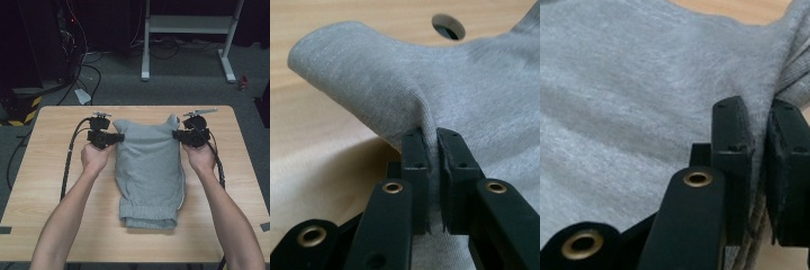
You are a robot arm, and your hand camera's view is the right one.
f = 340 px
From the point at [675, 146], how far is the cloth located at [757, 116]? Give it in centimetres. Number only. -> 3.5
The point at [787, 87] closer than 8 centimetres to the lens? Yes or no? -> no
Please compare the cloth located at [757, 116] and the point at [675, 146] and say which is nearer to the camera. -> cloth located at [757, 116]
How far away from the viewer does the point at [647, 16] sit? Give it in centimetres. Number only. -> 17.5
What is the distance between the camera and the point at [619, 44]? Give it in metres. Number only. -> 0.166
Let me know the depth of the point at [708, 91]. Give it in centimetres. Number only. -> 12.5
